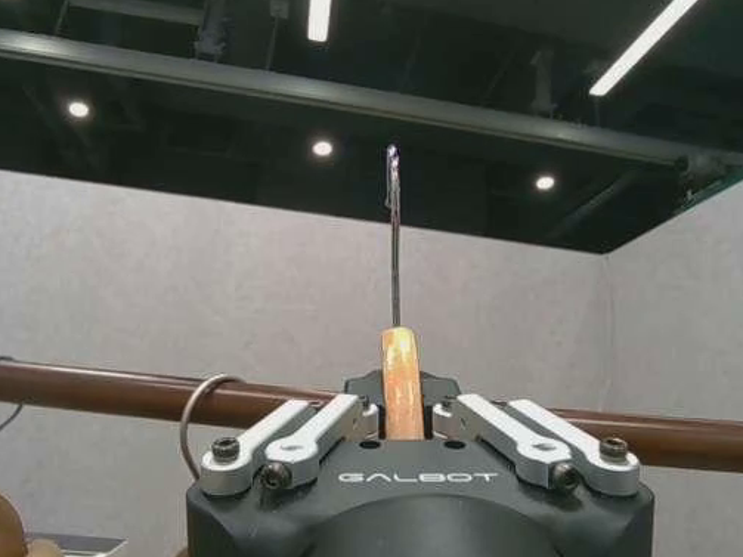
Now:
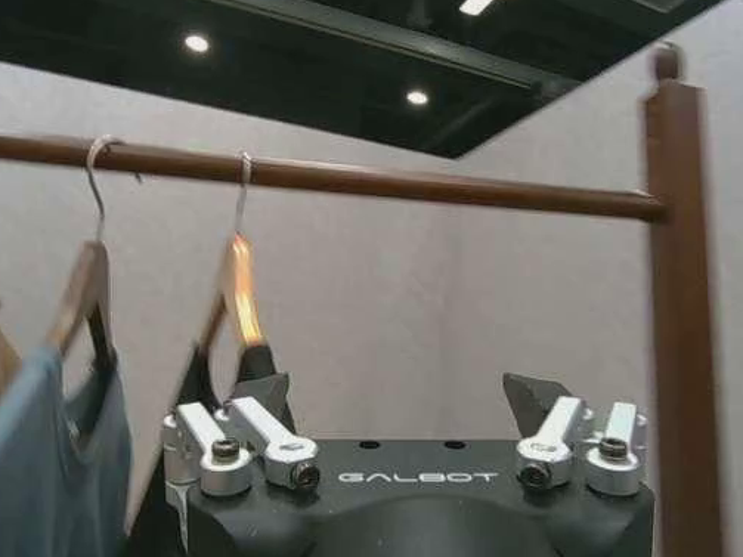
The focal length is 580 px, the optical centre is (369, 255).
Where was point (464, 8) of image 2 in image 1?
[591, 89]
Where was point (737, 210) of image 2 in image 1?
out of view
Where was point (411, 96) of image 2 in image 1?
[537, 182]
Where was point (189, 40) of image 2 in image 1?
[316, 147]
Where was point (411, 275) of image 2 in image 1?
[561, 388]
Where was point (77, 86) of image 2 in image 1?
[211, 207]
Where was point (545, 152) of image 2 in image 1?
[720, 246]
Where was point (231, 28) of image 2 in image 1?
[353, 132]
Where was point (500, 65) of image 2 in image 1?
[635, 144]
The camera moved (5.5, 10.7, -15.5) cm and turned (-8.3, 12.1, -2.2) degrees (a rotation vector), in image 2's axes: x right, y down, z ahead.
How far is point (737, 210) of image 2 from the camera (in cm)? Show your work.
In image 1: out of view, so can't triangulate
Depth ≈ 129.5 cm
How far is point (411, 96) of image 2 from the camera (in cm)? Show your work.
In image 1: (537, 182)
Lens distortion: small
Corrected for the turn = (537, 182) rotated by (8.3, -12.1, 2.2) degrees = (417, 103)
Shift in y = 103 - 96 = 7 px, too small to triangulate
Depth ≈ 534.8 cm
